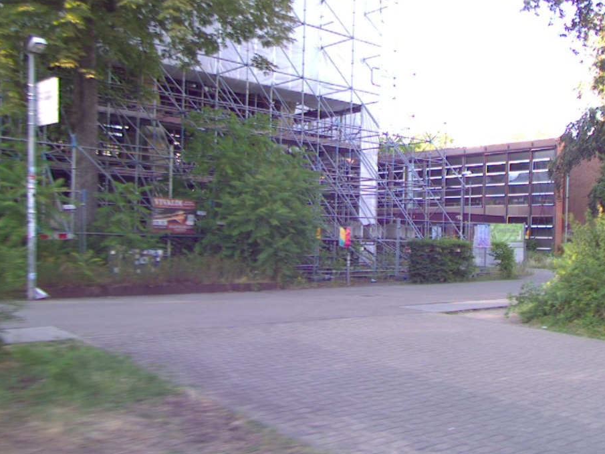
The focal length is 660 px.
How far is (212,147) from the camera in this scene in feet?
62.6

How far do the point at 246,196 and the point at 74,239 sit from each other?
418 cm

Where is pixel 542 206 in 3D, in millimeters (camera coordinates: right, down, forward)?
(16981, -1411, 46488)

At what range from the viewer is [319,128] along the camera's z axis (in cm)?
2887

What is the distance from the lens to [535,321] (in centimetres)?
1146

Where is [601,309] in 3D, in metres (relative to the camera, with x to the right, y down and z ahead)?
(5.08, 1.35, 11.10)

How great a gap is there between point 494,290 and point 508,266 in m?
6.29

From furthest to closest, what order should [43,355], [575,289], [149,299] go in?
[149,299], [575,289], [43,355]

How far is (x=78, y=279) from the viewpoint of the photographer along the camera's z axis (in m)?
13.2

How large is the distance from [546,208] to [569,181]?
2377 mm

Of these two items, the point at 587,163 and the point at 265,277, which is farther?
the point at 587,163

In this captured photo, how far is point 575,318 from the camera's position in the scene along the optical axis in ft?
36.2

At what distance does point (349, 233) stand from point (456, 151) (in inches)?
1209

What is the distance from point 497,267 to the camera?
25.7 meters

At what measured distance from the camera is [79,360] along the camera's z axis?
691cm

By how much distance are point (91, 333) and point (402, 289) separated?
941 cm

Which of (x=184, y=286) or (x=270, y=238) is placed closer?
(x=184, y=286)

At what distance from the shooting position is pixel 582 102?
39.4 metres

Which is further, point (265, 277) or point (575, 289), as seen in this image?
point (265, 277)

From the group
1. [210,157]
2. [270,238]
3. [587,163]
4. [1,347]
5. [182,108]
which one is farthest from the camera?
[587,163]

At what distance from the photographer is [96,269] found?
13.5 metres

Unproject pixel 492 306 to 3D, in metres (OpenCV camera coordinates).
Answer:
(3.98, 1.60, 13.73)

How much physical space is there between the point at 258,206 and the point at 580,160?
30487mm
